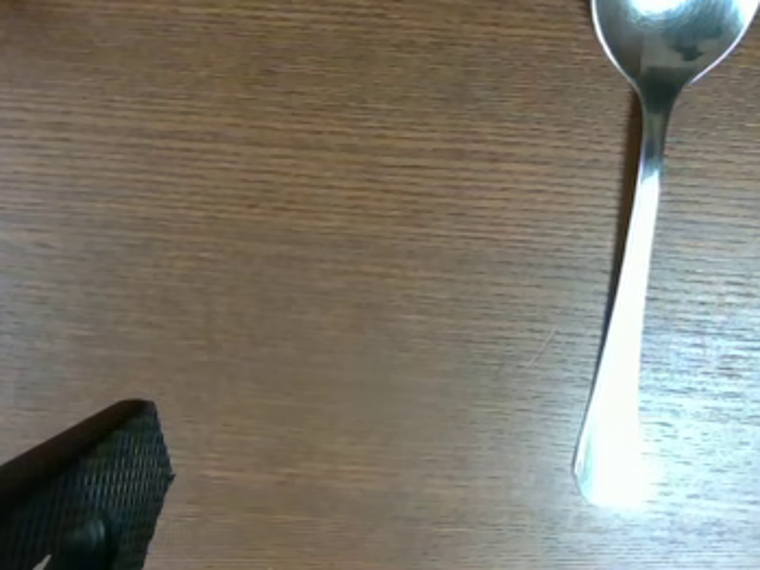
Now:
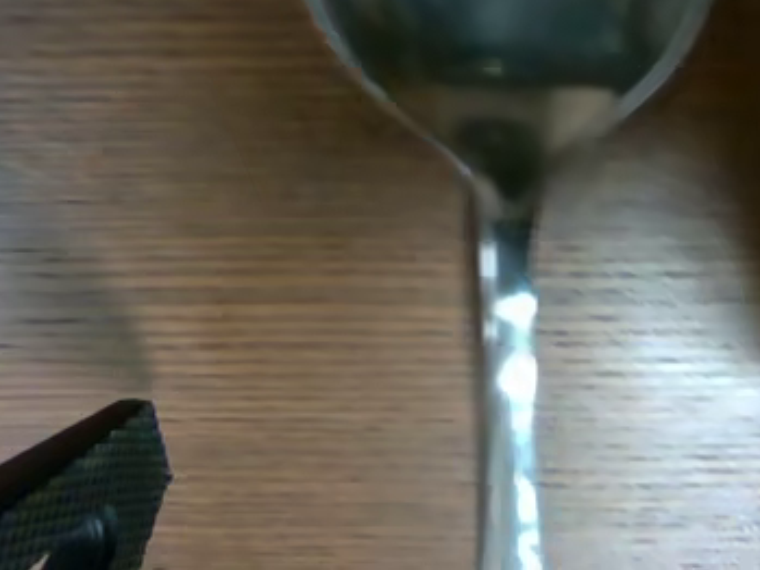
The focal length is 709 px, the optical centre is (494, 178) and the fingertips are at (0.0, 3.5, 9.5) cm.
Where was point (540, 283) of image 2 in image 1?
[665, 162]
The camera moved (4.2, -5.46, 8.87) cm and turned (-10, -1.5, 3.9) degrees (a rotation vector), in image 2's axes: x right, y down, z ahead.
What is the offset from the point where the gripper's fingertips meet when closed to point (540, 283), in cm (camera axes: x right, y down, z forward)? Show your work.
Same point in image 1: (665, 162)
Lens distortion: small
Corrected for the turn = (665, 162) rotated by (10, 1.5, -3.9) degrees = (683, 23)
Parallax in y = 23 - 283 = -260 px
Pixels from centre = 23 - 178 = -155 px
Depth = (focal length · move down - pixels from centre · move ahead) / parallax = (709 · (-5.46) - (-155) · 8.87) / (-260) = (-3871.14 - (-1374.85)) / (-260) = -2496.29 / (-260) = 9.6 cm
Right of the camera = (x - centre x) · depth / focal length = (540 - 494) · 9.6 / 709 = 0.6 cm
Down from the camera = (y - centre y) · depth / focal length = (283 - 178) · 9.6 / 709 = 1.4 cm
From the fingertips = (right, down, depth) - fingertips = (0.6, 1.4, 9.6) - (0.0, 3.5, 9.5) = (0.6, -2.1, 0.1) cm
Would the fingertips close on that exact spot? no
